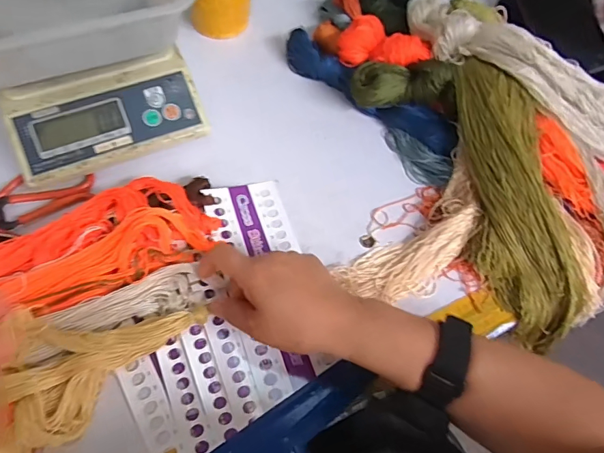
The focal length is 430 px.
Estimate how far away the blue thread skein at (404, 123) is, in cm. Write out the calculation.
Endpoints: (293, 29), (451, 173)
Actual size ≈ 27.0 cm
Size in pixels = √((451 - 293)² + (173 - 29)²) = 214 px
Distance = focal length × actual size / size in pixels = 430 × 27.0 / 214 = 54.3 cm
